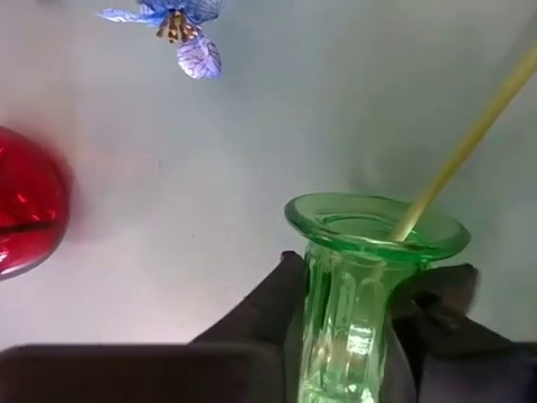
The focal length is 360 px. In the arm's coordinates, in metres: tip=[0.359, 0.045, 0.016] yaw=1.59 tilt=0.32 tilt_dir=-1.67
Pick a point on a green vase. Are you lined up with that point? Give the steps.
Green vase: at (359, 263)
Spot straight below the gripper: (330, 268)
Offset right in the image ≈ 0.011 m
Offset up in the image ≈ 0.013 m
Image right, in the arm's axes = (cos(yaw), sin(yaw)) = (cos(1.59), sin(1.59)) = (-0.019, 1.000)
Image up, in the arm's axes = (-sin(yaw), cos(yaw)) = (-1.000, -0.019)
Move = offset right · image right + offset up · image up = 0.011 · (-0.019, 1.000) + 0.013 · (-1.000, -0.019) = (-0.013, 0.011) m
Goal = tip + move = (0.359, 0.045) + (-0.013, 0.011) = (0.346, 0.056) m
Distance to move = √((-0.013)² + 0.011²) = 0.017 m
Lined up (within 0.02 m)? 0.017 < 0.02, so yes
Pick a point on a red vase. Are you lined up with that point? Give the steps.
Red vase: at (1, 189)
Spot straight below the gripper: (330, 268)
Offset right in the image ≈ -0.131 m
Offset up in the image ≈ 0.015 m
Image right, in the arm's axes = (cos(yaw), sin(yaw)) = (cos(1.59), sin(1.59)) = (-0.019, 1.000)
Image up, in the arm's axes = (-sin(yaw), cos(yaw)) = (-1.000, -0.019)
Move = offset right · image right + offset up · image up = -0.131 · (-0.019, 1.000) + 0.015 · (-1.000, -0.019) = (-0.013, -0.131) m
Goal = tip + move = (0.359, 0.045) + (-0.013, -0.131) = (0.346, -0.086) m
Distance to move = √((-0.013)² + (-0.131)²) = 0.132 m
Lined up (within 0.02 m)? 0.132 ≥ 0.02, so no
